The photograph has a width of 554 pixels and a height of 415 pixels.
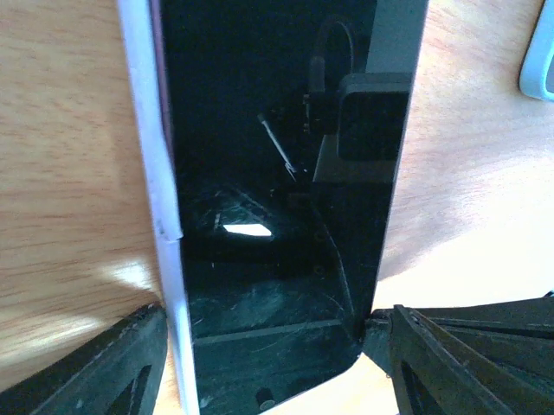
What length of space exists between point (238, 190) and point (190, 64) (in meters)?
0.033

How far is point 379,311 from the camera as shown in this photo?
136 millimetres

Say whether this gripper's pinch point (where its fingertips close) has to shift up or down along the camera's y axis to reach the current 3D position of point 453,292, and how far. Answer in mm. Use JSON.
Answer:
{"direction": "down", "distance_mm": 28}

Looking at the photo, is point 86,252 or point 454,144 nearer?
point 86,252

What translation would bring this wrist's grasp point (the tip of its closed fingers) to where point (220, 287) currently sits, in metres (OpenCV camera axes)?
(-0.016, -0.010, 0.002)

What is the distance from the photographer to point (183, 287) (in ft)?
0.299

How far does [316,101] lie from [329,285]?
6.3cm

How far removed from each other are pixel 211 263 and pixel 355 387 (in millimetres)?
150

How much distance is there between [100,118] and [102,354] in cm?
4.8

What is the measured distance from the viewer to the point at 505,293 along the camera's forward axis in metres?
0.333

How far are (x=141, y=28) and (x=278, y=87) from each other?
0.033m

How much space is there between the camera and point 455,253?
0.217 metres

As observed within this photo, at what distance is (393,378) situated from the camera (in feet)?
0.293

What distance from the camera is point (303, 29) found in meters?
0.083

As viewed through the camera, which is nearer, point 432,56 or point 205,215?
point 205,215

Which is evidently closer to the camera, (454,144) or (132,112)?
(132,112)

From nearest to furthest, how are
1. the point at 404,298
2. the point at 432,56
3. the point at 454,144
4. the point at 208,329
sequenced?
the point at 208,329, the point at 432,56, the point at 454,144, the point at 404,298

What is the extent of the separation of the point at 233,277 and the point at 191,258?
0.048ft

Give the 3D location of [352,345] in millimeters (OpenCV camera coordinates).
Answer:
(32, 58, 139)

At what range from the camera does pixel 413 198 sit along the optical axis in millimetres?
161

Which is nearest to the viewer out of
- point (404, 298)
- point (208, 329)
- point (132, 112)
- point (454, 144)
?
point (132, 112)

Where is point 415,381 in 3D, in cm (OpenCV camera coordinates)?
(3.4, 4.3, 8.1)

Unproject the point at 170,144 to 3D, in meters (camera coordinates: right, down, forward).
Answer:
(-0.024, -0.014, 0.077)

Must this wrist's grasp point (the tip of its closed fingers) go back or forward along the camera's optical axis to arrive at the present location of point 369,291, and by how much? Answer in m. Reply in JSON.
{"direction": "forward", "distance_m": 0.035}

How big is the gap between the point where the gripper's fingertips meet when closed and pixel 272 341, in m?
0.023

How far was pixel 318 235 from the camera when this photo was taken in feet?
0.355

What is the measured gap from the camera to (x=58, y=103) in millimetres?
66
